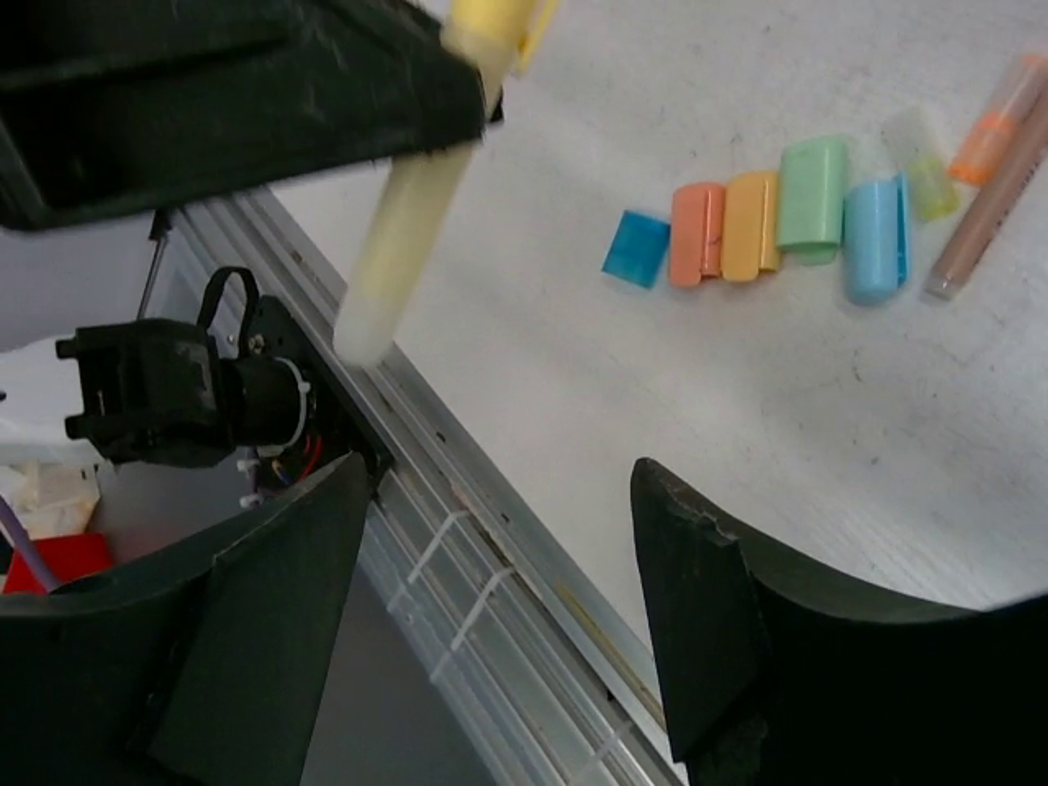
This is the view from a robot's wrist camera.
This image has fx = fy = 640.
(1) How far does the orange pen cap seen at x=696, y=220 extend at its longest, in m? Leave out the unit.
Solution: 0.042
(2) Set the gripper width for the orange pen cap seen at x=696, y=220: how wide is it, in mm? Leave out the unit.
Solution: 20
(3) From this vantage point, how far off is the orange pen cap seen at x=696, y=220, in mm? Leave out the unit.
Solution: 267
